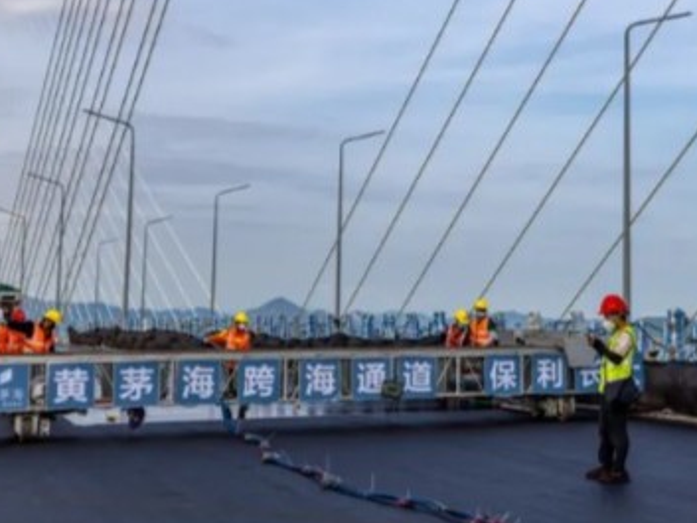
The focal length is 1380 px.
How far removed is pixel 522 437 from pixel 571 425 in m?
2.38

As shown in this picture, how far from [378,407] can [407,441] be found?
381 cm

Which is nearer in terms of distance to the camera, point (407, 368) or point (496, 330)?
point (407, 368)

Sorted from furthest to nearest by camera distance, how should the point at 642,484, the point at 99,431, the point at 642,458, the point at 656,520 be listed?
the point at 99,431, the point at 642,458, the point at 642,484, the point at 656,520

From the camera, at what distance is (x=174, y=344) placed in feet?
75.3

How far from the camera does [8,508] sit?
12.3 metres

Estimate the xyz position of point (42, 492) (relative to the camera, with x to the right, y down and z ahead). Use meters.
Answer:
(-2.87, 2.17, 13.42)

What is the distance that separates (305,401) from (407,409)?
314 cm

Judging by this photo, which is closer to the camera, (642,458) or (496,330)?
(642,458)

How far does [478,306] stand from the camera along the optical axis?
25223 millimetres

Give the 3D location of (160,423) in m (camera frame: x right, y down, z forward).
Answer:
(-2.87, 2.48, 21.70)

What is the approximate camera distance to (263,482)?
14146mm

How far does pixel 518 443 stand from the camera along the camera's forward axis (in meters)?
18.7

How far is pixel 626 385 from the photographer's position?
13785 millimetres

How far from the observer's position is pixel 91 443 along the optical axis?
1873 cm

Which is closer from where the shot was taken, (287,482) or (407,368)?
(287,482)

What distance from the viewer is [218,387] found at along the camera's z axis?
2032 cm

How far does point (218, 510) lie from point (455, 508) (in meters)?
2.05

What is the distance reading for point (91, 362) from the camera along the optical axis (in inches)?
758

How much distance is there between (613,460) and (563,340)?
9007 millimetres

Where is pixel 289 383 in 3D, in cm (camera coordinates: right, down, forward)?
(-87, 182, 2090)

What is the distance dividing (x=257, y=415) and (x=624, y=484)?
10.5 m

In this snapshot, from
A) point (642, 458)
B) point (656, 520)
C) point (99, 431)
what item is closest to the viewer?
point (656, 520)
